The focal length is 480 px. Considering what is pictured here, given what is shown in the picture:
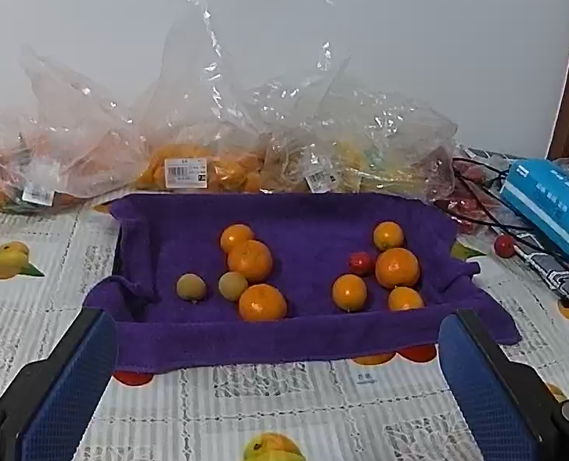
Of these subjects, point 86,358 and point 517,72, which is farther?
point 517,72

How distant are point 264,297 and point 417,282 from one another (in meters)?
0.170

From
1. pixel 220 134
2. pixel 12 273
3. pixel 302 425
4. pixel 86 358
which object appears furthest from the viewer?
pixel 220 134

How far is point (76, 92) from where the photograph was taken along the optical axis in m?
0.447

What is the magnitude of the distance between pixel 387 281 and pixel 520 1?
1.741ft

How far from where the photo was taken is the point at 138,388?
350 mm

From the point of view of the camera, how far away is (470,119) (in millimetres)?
745

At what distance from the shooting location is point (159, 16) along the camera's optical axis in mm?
583

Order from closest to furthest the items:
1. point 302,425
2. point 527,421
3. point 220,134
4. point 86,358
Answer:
point 527,421
point 86,358
point 302,425
point 220,134

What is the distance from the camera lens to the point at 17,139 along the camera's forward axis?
0.479m

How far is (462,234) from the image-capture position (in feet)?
1.882

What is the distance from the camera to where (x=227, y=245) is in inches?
18.86

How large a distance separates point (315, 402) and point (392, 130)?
254 mm

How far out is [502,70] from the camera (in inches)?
27.69

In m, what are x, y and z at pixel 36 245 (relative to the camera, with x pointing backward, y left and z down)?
(-0.476, 0.270, 0.021)

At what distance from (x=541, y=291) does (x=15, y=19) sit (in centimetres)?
75.4

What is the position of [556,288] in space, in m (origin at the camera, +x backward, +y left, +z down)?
(-0.480, -0.307, 0.072)

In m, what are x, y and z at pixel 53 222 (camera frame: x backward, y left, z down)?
(-0.513, 0.267, -0.005)

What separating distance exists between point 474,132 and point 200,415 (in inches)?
25.37

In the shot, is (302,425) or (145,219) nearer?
(302,425)

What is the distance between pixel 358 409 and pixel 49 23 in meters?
0.599

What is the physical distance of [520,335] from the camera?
1.394 ft
